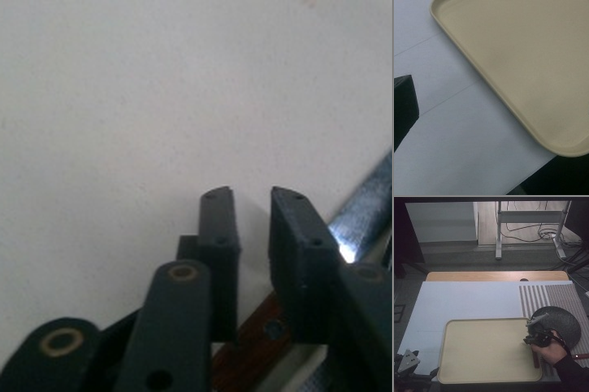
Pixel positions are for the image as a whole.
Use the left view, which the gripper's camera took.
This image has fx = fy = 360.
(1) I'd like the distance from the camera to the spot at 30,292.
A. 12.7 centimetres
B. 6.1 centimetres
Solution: A.
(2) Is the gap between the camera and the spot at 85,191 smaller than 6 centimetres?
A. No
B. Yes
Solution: A.
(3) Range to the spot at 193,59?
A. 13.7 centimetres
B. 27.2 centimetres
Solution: A.
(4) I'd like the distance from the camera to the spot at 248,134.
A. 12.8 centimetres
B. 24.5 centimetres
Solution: A.
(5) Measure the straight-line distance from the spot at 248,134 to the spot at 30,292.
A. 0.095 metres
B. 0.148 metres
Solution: A.
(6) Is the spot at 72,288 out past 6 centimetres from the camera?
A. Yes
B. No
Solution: A.
